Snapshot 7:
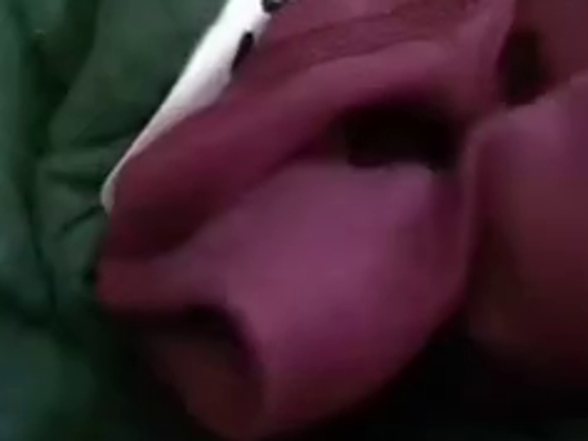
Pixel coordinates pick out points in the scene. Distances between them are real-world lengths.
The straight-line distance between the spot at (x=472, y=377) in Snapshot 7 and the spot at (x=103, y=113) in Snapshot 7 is 5.2 centimeters.
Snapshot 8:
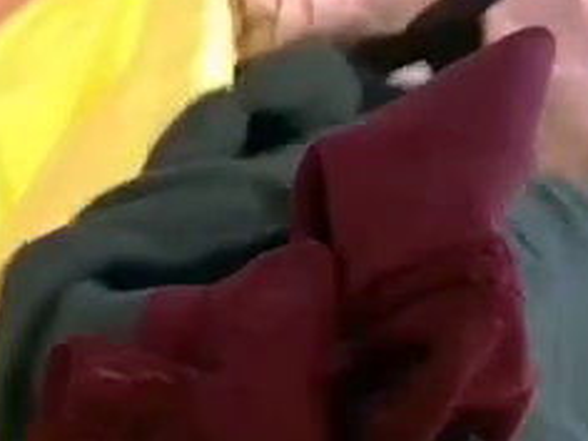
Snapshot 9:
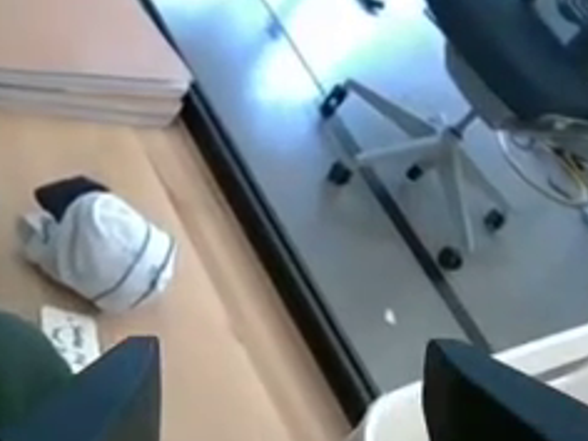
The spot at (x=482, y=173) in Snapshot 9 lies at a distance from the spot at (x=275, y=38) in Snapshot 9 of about 81.3 centimeters.
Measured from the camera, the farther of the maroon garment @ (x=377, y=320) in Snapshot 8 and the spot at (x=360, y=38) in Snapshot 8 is the spot at (x=360, y=38) in Snapshot 8.
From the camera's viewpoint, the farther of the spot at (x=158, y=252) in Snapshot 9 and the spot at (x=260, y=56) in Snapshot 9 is the spot at (x=260, y=56) in Snapshot 9.
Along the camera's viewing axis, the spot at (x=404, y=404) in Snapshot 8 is 8.1 centimeters out.
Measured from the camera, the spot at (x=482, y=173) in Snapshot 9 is 263.6 centimeters away.
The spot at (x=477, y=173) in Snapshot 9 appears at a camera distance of 260.8 centimeters.
